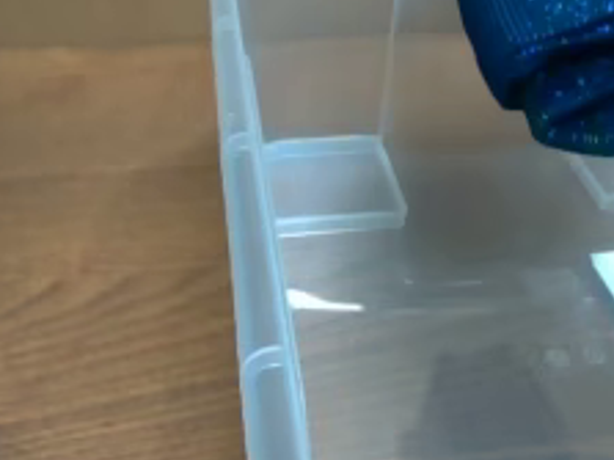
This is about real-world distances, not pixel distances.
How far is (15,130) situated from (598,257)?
12.58 inches

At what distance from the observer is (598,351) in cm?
35.7

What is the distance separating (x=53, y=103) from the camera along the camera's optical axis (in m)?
0.532

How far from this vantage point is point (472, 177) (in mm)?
460

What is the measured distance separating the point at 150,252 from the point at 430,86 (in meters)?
0.166

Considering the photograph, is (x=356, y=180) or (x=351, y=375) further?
(x=356, y=180)

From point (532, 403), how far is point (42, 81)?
36.4 centimetres

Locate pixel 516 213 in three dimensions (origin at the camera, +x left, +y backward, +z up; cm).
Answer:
(-10.4, -43.5, 0.8)

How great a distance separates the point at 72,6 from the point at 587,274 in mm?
378

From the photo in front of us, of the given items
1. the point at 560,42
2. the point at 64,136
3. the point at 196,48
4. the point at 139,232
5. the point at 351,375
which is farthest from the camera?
the point at 196,48

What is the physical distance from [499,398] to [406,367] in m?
0.038

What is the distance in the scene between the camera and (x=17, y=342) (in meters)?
0.369

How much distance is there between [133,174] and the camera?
0.470 m

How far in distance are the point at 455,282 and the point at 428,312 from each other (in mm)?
24

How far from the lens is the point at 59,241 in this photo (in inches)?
16.67

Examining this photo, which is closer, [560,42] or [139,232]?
[560,42]

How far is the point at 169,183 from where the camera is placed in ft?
1.516

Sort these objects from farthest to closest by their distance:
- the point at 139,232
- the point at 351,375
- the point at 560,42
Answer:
the point at 139,232 → the point at 351,375 → the point at 560,42

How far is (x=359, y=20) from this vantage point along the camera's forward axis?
0.443 m

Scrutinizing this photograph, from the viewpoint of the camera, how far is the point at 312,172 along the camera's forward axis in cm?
45.8

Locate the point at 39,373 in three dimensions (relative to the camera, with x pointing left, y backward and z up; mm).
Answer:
(99, -356, -53)

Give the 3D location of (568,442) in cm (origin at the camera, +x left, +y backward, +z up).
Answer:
(-9.4, -32.0, -7.5)
